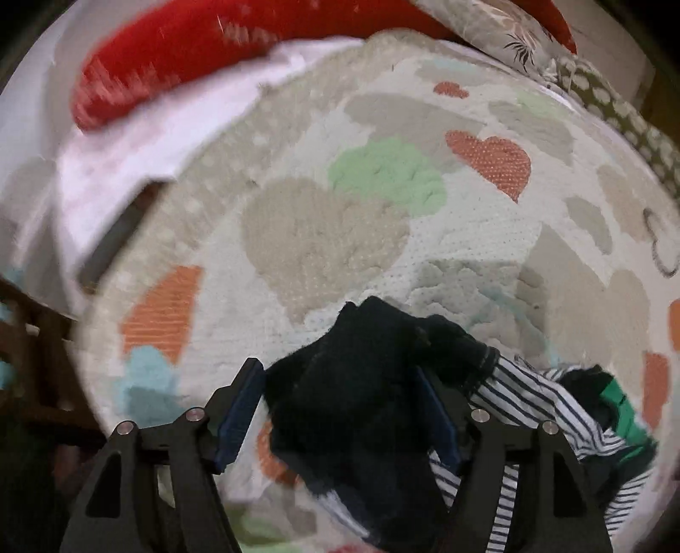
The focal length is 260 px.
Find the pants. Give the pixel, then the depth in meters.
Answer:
(361, 395), 0.100 meters

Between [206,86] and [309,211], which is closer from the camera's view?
[309,211]

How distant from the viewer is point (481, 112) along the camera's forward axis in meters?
0.210

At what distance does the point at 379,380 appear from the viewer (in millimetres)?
102

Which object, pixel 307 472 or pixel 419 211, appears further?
pixel 419 211

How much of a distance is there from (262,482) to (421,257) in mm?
176

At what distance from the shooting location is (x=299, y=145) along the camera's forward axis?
0.705 ft

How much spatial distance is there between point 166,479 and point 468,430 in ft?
0.660

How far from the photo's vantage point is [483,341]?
0.138 meters

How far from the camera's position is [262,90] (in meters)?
0.248

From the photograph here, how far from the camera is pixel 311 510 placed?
11.5 cm

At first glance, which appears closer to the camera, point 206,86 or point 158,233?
point 158,233

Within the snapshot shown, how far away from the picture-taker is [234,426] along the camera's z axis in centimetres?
7.7

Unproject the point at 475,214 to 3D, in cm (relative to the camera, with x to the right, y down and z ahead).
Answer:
(10.4, -5.8, 16.8)

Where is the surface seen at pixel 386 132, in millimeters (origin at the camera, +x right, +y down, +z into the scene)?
(48, -150, 209)

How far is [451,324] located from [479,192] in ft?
0.421

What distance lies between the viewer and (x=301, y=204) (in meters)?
0.189

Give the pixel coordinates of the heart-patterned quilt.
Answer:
[323, 238]

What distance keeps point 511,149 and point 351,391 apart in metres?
0.265
